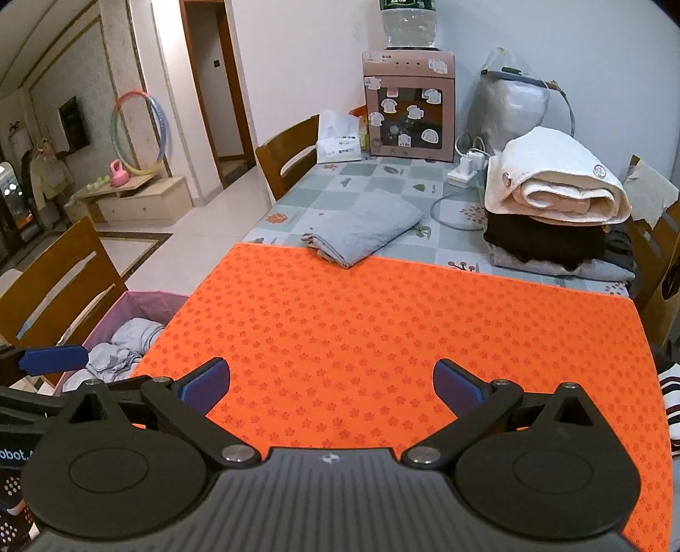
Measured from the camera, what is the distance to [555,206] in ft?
1.258

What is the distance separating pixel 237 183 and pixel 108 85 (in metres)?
1.883

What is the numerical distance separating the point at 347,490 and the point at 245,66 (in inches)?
56.49

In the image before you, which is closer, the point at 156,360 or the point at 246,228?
the point at 156,360

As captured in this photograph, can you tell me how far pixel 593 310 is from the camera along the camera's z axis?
0.387 m

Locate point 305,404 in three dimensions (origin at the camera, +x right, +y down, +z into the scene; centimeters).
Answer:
(-3.2, 13.9, 35.6)

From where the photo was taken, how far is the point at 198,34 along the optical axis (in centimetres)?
263.4

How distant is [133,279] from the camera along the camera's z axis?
6.685 feet

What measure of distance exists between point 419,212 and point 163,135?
2716 millimetres

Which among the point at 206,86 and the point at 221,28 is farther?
the point at 206,86

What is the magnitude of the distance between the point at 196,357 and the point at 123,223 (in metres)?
3.269

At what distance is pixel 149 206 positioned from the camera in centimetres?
253.1

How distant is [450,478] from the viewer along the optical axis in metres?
0.049

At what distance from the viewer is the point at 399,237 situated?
591 millimetres

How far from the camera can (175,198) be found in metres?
2.551

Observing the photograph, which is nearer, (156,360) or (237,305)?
(156,360)

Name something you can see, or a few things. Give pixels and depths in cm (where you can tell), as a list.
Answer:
- pink box (144, 299): 75.8 cm
- water dispenser (408, 105)
- orange mat (383, 322): 43.8 cm
- cream towel (556, 178): 35.7 cm
- folded grey cloth (365, 227): 56.7 cm

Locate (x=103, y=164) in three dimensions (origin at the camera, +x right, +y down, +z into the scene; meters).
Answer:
(-2.725, -1.456, 2.823)
